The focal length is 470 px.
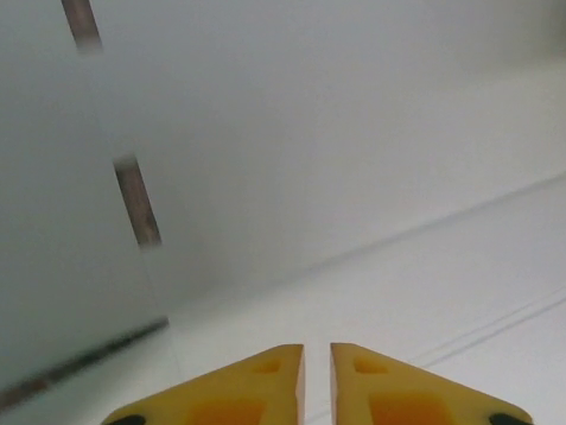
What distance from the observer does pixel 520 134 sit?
0.138 metres

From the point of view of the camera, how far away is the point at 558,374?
0.159 metres

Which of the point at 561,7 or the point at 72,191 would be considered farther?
the point at 561,7

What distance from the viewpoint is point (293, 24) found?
11.1 centimetres

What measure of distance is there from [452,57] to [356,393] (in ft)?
0.319

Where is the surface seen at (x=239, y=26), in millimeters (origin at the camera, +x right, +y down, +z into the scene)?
(-10, -43, 108)

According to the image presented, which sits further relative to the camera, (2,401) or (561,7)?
(561,7)

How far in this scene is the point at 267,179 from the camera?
11.6 cm

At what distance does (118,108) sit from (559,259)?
0.143 m

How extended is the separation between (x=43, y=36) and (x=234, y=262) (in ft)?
0.211

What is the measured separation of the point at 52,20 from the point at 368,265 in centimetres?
9.5

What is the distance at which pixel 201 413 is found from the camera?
2.83 inches

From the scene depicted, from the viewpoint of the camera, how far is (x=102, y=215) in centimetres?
10.5

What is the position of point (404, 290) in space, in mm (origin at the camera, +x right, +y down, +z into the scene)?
(35, 22, 134)

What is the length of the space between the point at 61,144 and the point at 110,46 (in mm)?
23

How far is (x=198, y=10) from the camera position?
0.342 ft

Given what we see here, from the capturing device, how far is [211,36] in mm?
106

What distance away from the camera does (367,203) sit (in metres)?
0.125

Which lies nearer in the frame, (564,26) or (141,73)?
(141,73)

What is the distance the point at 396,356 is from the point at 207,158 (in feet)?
0.261

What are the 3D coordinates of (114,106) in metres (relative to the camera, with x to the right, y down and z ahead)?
(-0.037, -0.023, 0.102)
